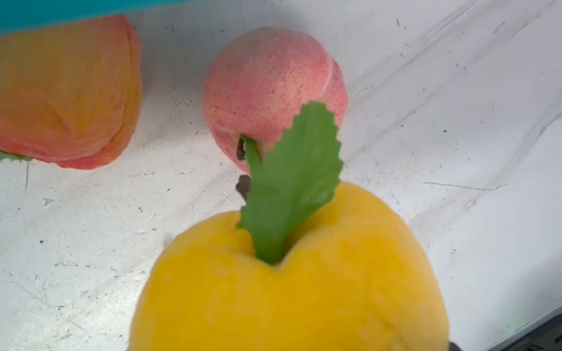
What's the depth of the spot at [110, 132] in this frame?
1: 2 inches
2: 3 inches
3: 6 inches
3
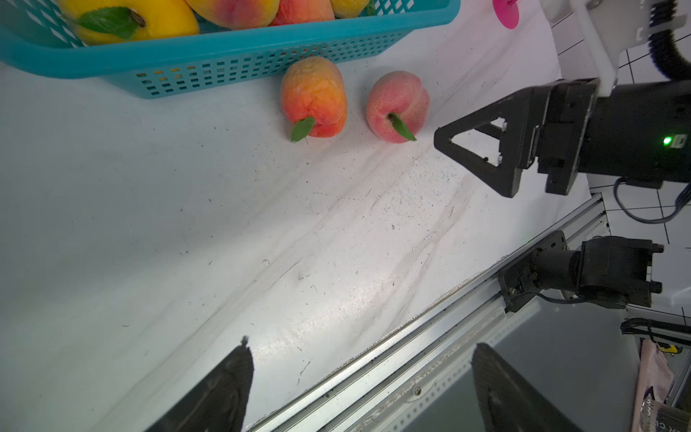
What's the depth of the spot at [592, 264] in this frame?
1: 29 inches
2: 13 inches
2
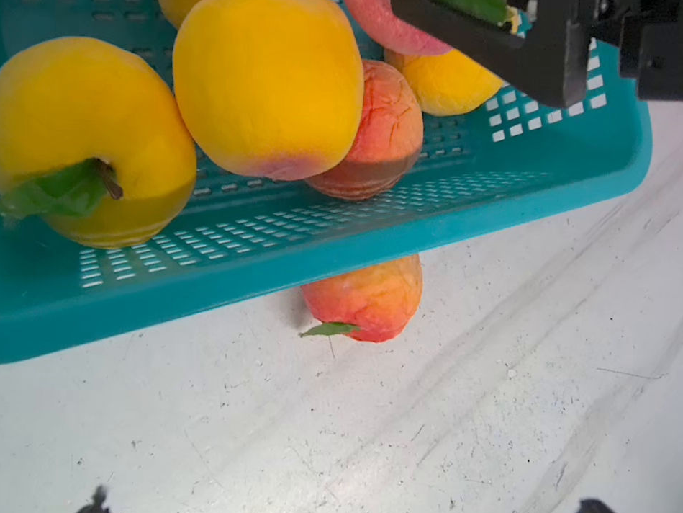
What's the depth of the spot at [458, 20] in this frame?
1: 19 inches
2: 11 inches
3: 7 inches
3
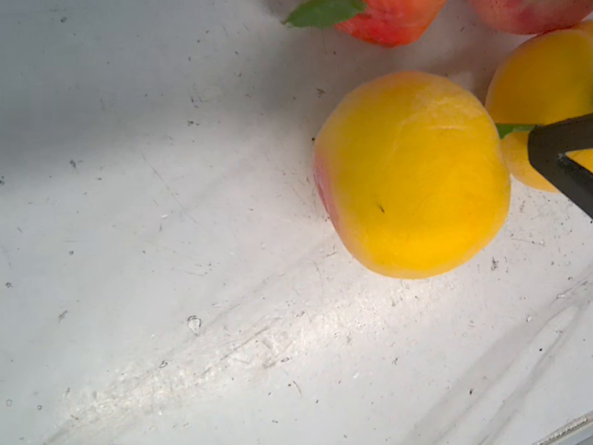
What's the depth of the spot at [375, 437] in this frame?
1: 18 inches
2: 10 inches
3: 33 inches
2
